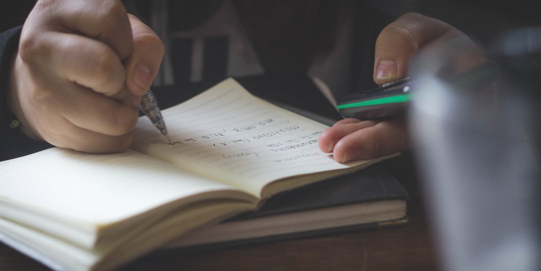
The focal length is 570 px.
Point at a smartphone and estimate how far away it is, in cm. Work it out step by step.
Location: (377, 101)
Endpoints: (338, 111), (409, 92)
Span in pixels = √((409 − 338)² + (111 − 92)²) = 73 px
Physical span ≈ 4.9 cm
Depth = focal length × physical span ÷ span in pixels = 570 × 4.9 ÷ 73 = 38.3 cm
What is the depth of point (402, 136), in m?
0.386
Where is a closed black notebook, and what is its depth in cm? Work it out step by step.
Location: (311, 212)
Endpoints: (164, 247), (405, 190)
Span in pixels = √((405 − 164)² + (247 − 190)²) = 248 px
Physical span ≈ 14.2 cm
Depth = focal length × physical span ÷ span in pixels = 570 × 14.2 ÷ 248 = 32.6 cm
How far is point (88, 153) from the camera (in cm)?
38.9
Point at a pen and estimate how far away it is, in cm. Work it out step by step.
Location: (152, 111)
Endpoints: (144, 94), (164, 135)
Span in pixels = √((164 − 144)² + (135 − 94)²) = 46 px
Physical span ≈ 3.2 cm
Depth = focal length × physical span ÷ span in pixels = 570 × 3.2 ÷ 46 = 39.7 cm
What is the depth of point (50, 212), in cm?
29.8
